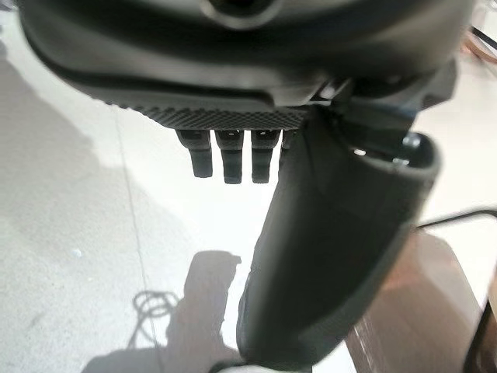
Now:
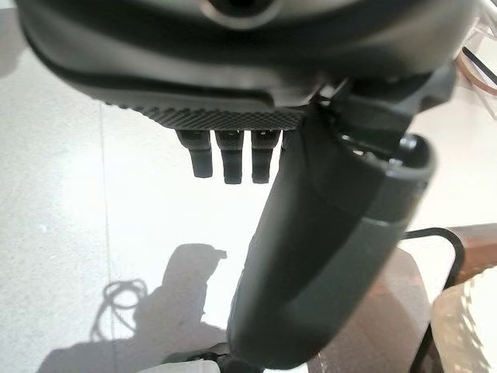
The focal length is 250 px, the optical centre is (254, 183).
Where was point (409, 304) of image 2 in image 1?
[448, 288]
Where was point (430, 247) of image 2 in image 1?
[461, 228]
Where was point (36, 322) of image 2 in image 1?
[82, 344]
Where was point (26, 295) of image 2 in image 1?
[69, 319]
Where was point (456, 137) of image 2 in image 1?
[470, 113]
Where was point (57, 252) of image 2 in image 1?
[93, 274]
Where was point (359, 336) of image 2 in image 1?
[402, 326]
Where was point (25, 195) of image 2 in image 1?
[57, 222]
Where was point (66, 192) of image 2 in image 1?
[95, 215]
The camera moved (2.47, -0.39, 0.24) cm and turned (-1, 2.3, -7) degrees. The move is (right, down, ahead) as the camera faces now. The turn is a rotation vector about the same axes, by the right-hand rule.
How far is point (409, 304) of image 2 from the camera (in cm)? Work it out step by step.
Same point in image 1: (448, 288)
Lens distortion: small
With the camera's turn undone = (448, 288) rotated by (1, -2.3, 7) degrees = (418, 301)
Shift in x = 418 − 409 = 9 px, too small to triangulate
Depth ≈ 59.1 cm
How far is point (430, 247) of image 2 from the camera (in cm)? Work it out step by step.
Same point in image 1: (461, 228)
Lens distortion: small
With the camera's turn undone = (461, 228) rotated by (1, -2.3, 7) degrees = (437, 246)
Shift in x = 437 − 430 = 7 px, too small to triangulate
Depth ≈ 67.7 cm
